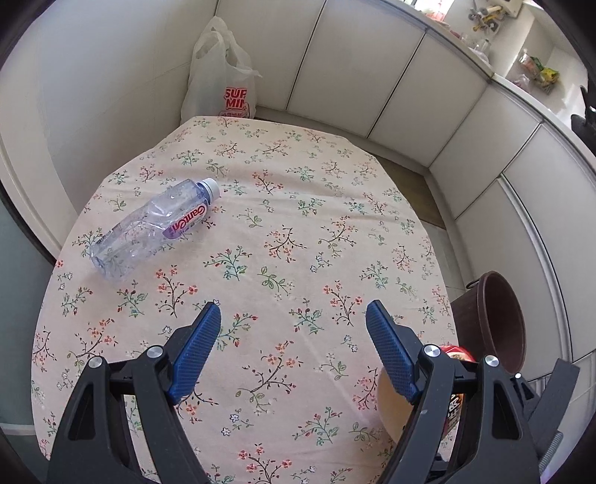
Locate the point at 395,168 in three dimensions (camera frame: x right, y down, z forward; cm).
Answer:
(53.0, -40.4, 106.1)

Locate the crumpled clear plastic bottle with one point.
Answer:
[156, 227]

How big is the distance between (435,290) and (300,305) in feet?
0.809

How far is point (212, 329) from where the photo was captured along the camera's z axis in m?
0.100

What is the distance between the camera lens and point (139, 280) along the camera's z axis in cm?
21.7

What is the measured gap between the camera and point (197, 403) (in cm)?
16.9

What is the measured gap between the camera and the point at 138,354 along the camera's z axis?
175 millimetres

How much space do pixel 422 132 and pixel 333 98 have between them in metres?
0.469

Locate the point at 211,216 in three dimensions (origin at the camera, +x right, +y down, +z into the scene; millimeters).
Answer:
(-109, -39, 291)

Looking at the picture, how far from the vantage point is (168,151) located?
34.3 cm

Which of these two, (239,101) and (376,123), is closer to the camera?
(239,101)

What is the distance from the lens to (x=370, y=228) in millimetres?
365

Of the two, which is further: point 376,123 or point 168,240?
point 376,123

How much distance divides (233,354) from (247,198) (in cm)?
21.4

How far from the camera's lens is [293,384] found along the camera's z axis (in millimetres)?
207

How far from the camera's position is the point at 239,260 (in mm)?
269

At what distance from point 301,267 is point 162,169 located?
275 millimetres

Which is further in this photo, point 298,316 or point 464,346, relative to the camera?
point 464,346
